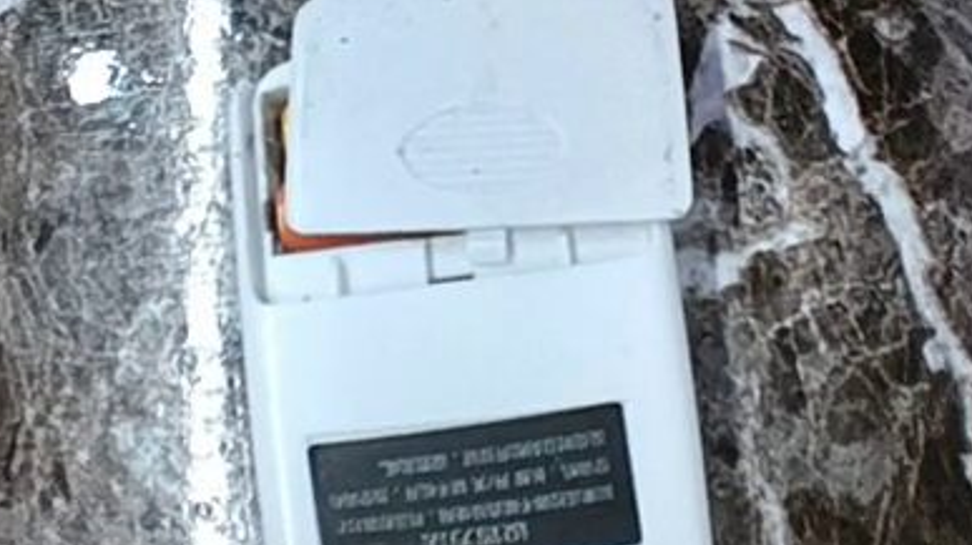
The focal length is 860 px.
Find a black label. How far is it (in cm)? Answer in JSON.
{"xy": [528, 488], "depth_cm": 9.4}
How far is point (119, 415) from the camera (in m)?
0.119
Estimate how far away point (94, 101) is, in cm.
13.0
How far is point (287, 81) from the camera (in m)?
0.110
